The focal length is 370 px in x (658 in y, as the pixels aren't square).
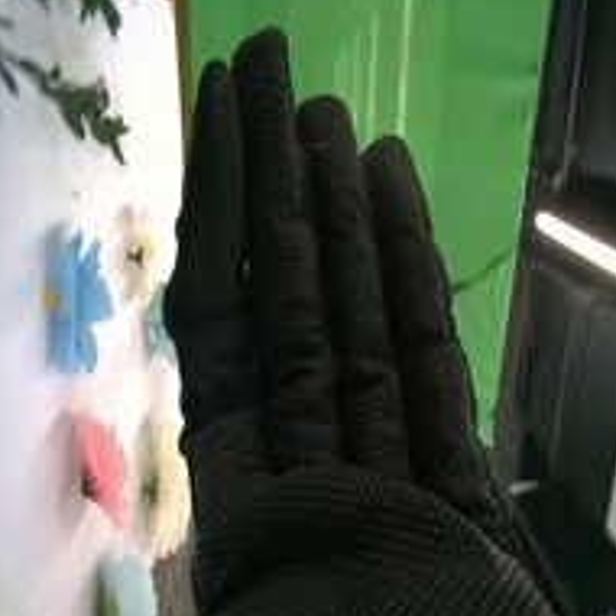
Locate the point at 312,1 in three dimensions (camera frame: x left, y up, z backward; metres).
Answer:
(-0.018, 0.576, -1.231)

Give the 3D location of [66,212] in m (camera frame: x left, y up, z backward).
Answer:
(0.142, 0.032, -0.225)

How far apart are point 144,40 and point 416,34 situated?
1128 mm

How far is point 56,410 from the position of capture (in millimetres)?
219

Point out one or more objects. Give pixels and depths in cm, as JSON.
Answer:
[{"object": "blue flower", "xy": [79, 303], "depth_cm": 22.2}, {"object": "pink flower", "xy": [102, 468], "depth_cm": 23.8}]

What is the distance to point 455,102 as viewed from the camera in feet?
4.192

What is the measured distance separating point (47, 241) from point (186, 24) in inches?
11.60

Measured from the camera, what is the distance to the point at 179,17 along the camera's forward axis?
16.79 inches

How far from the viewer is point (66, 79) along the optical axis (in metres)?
0.224

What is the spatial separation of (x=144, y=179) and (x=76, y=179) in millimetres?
98

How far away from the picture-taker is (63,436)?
22.4 cm

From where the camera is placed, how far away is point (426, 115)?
1.282 metres

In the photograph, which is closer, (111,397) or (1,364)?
(1,364)

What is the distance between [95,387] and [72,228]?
62 mm

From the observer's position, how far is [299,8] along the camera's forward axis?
123.4 centimetres

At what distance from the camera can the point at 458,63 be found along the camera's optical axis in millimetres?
1263

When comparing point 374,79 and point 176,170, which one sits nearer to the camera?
point 176,170

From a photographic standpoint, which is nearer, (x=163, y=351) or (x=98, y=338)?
(x=98, y=338)
